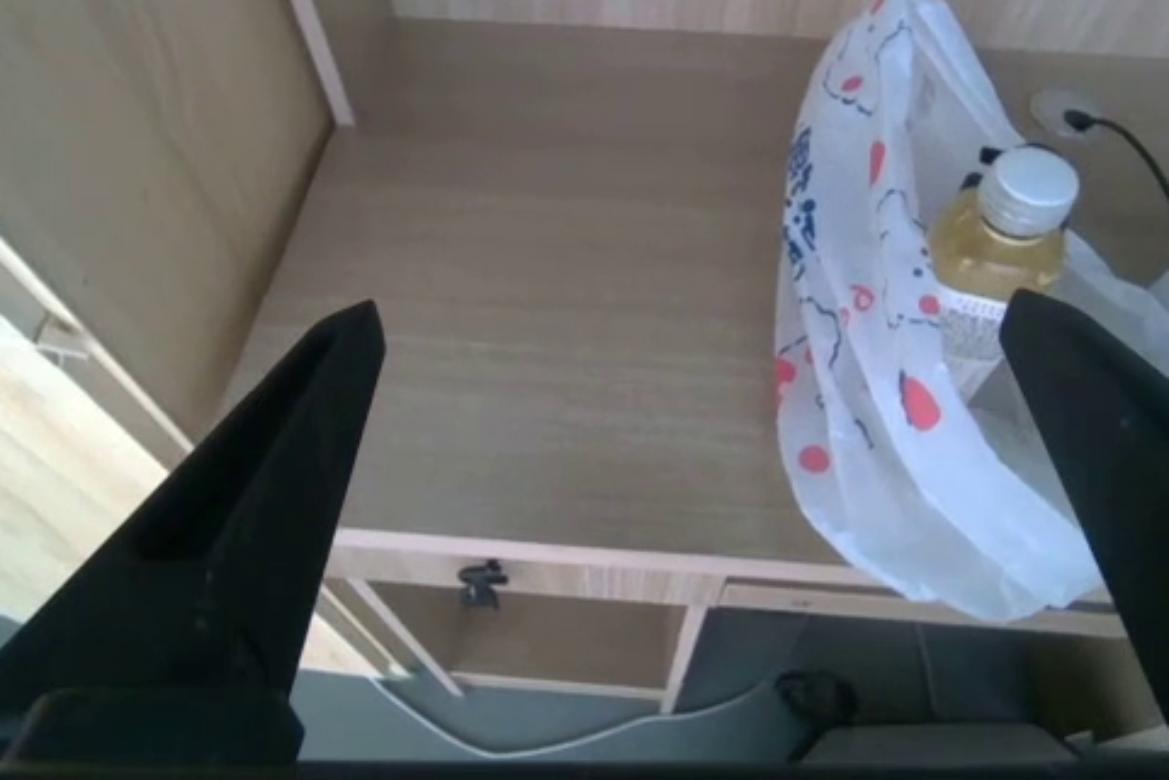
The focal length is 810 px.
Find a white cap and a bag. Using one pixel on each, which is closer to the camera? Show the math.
White cap: at (1029, 188), depth ≈ 33.9 cm
Bag: at (919, 475), depth ≈ 38.0 cm
Compare the depths: 33.9 < 38.0
Closer: white cap
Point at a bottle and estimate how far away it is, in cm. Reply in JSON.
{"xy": [995, 236], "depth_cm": 35.9}
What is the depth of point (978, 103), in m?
0.49
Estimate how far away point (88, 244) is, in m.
0.38
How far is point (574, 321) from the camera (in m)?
0.50
